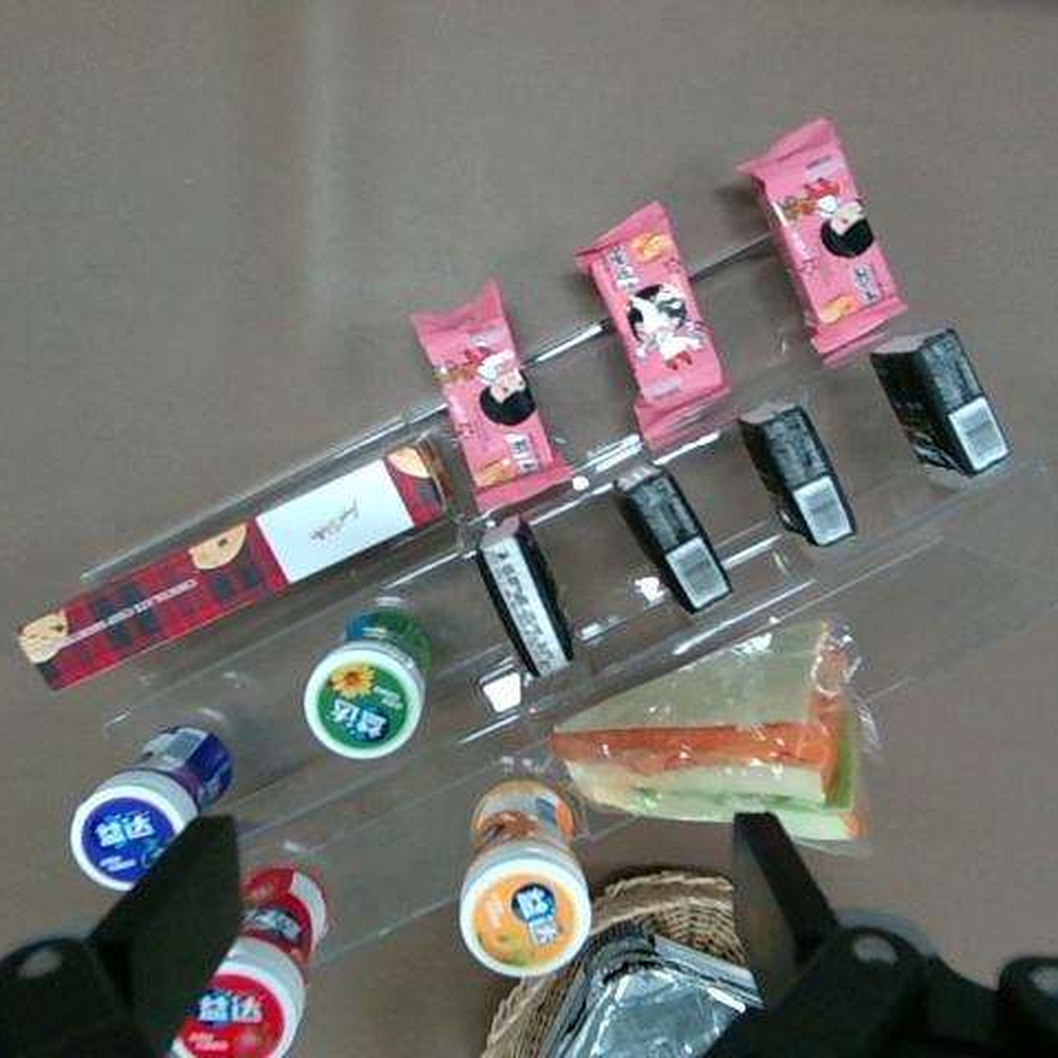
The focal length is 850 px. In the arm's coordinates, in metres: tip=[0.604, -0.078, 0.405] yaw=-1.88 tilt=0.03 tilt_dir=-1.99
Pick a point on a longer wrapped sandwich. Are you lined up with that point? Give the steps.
Longer wrapped sandwich: at (728, 750)
Going straight down, the gripper lands at: (516, 567)
Offset right in the image ≈ 0.086 m
Offset up in the image ≈ -0.063 m
Image right, in the arm's axes = (cos(yaw), sin(yaw)) = (cos(-1.88), sin(-1.88)) = (-0.304, -0.953)
Image up, in the arm's axes = (-sin(yaw), cos(yaw)) = (0.953, -0.304)
Move = offset right × image right + offset up × image up = 0.086 × (-0.304, -0.953) + (-0.063) × (0.953, -0.304) = (-0.086, -0.063) m
Goal = tip + move = (0.604, -0.078) + (-0.086, -0.063) = (0.518, -0.141) m
Distance to move = √((-0.086)² + (-0.063)²) = 0.107 m
Lined up (within 0.02 m)? 0.107 ≥ 0.02, so no
